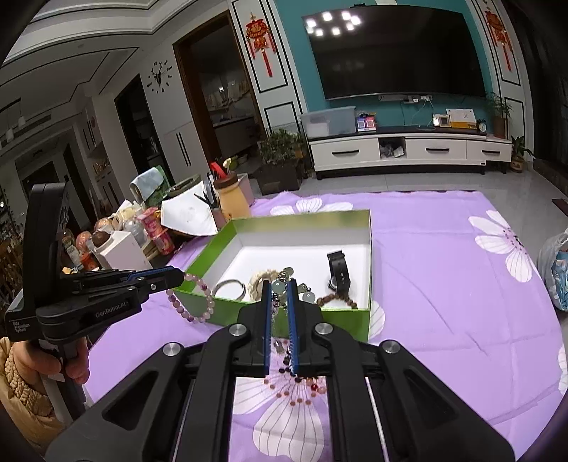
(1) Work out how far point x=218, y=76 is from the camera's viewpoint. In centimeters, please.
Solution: 341.1
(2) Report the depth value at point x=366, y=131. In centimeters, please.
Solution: 161.4
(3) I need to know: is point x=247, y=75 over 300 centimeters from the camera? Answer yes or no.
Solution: no
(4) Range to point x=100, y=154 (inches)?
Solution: 111.1
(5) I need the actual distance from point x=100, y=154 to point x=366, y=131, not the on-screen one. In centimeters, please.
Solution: 428.1
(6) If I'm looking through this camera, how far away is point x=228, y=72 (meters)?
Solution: 3.333
